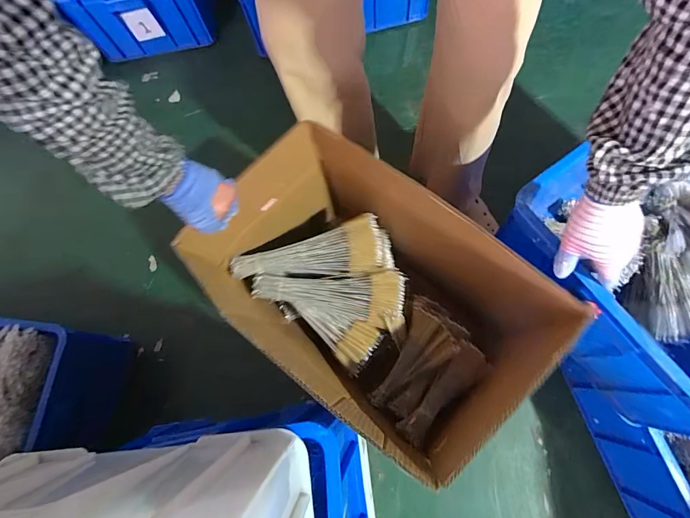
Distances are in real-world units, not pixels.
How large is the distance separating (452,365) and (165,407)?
2.248 ft

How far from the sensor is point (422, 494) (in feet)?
2.64

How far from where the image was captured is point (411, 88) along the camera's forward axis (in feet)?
3.69

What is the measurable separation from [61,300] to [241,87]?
89.4cm

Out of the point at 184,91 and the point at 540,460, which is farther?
the point at 184,91

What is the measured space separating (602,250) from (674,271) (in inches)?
11.12

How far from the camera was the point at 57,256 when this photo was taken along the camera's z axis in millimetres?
1163

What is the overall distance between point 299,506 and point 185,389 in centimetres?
64.4

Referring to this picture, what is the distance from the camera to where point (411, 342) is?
723mm

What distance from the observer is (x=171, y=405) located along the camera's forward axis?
89.8 centimetres

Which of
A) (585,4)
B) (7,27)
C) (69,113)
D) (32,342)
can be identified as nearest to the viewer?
(7,27)

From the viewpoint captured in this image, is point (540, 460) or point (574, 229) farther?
point (540, 460)

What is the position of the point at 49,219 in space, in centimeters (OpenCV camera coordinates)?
(-93.2, -12.4, 116.1)

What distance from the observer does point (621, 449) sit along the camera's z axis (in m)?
0.73

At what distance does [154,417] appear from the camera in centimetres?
86.9

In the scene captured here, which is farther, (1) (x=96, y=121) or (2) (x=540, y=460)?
(2) (x=540, y=460)

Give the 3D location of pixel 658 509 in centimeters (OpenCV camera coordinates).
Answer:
(55.2, 44.0, 64.9)

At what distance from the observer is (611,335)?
50.3cm

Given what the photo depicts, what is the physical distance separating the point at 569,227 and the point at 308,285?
1.522 feet

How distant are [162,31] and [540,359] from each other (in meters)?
1.42

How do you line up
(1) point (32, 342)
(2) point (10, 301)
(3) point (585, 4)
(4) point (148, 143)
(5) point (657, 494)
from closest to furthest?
(4) point (148, 143) < (5) point (657, 494) < (1) point (32, 342) < (2) point (10, 301) < (3) point (585, 4)

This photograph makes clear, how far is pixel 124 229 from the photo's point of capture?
133.1 cm

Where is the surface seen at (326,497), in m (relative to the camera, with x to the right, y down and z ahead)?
(-0.021, 0.265, 0.409)
